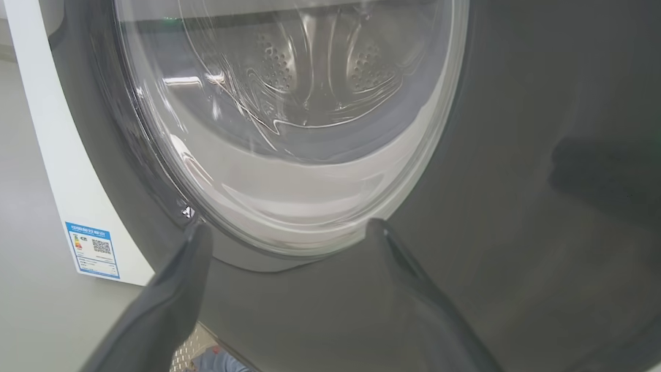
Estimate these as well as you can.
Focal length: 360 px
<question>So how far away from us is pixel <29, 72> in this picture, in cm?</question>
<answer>~36.1 centimeters</answer>
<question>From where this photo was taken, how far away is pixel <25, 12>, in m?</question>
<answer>~0.326 meters</answer>
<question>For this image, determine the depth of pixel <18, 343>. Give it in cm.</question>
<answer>~46.0 centimeters</answer>
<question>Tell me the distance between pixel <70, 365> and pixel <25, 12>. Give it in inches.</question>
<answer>~17.5 inches</answer>
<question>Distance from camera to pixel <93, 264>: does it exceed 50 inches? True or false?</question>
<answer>False</answer>
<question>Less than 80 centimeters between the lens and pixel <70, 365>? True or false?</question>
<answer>True</answer>
